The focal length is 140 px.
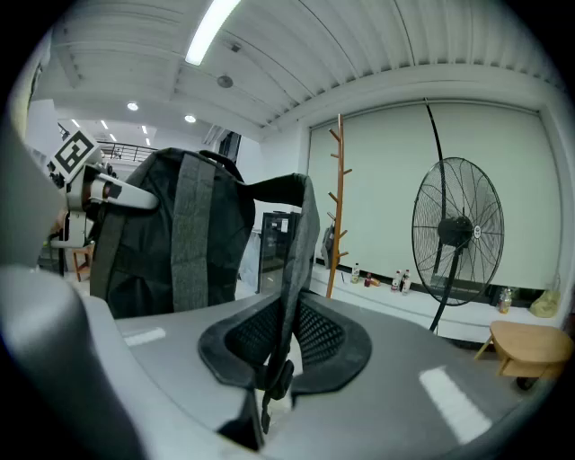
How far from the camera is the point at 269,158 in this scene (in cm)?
241.6

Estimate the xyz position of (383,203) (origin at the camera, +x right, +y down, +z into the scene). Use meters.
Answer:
(1.022, -0.248, 1.297)

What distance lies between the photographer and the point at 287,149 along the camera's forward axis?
209.0 centimetres

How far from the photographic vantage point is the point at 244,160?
312.3 centimetres

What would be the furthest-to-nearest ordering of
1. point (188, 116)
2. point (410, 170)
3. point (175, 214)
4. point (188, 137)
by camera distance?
point (188, 137) → point (188, 116) → point (410, 170) → point (175, 214)

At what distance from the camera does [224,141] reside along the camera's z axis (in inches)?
218.14

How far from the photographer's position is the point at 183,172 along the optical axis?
0.593 feet

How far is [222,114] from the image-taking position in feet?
6.353

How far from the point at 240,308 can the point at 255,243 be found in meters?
1.669

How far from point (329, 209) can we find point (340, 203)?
1.038 metres

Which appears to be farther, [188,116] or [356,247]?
[188,116]

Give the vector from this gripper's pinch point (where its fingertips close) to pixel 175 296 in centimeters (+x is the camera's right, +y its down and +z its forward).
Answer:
(-17.3, 5.8, 5.6)

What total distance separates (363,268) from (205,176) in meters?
1.686

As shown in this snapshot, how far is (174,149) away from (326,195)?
1.797 m

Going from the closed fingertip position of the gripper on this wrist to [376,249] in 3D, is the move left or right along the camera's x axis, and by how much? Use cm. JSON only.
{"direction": "right", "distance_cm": 97.4}

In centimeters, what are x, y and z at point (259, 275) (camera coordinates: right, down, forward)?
(-31.6, 51.6, 135.3)

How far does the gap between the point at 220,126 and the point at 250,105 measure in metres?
0.691

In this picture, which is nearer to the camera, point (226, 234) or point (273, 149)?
point (226, 234)

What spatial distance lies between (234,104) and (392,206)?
2866mm

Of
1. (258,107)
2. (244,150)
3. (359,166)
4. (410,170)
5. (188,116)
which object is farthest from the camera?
(188,116)

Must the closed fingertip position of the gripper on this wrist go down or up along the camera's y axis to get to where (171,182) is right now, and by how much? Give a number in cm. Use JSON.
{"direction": "up", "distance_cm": 12.7}

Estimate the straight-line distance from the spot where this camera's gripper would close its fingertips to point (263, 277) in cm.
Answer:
132.2

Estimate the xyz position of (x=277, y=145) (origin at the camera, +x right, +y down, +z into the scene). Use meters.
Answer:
(-0.226, -1.499, 2.279)

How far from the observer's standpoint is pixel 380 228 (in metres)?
1.316

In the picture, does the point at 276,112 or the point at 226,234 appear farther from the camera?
the point at 276,112

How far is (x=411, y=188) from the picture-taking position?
3.550 feet

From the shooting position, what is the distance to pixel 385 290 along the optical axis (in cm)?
119.1
